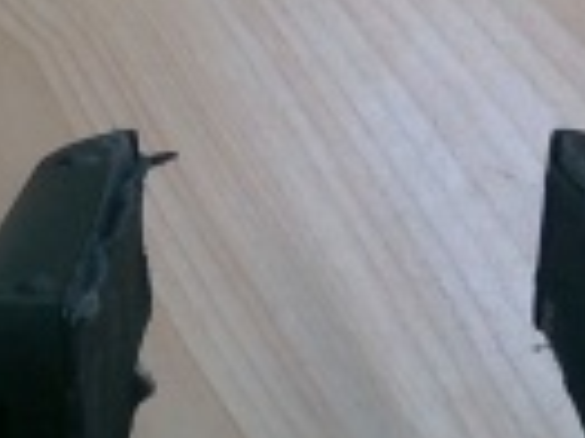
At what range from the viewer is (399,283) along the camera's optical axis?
0.185m

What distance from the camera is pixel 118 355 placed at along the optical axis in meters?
0.084

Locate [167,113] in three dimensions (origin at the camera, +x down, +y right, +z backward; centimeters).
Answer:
(-2.3, -2.7, -20.7)

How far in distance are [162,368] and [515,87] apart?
0.295 feet

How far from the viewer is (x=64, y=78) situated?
8.42 inches

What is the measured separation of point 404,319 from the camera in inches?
7.16

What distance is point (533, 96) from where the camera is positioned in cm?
19.6

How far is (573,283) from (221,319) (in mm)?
100

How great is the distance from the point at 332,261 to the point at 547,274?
0.086 meters

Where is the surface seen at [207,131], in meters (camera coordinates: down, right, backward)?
(-0.019, -0.018, -0.203)

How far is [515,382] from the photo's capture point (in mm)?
175

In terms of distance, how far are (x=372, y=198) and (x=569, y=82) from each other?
0.154ft

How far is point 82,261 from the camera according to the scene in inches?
3.05

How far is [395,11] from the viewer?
0.209 meters

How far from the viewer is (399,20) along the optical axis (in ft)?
0.682

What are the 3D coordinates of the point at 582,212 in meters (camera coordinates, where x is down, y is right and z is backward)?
(-0.001, 0.028, -0.093)
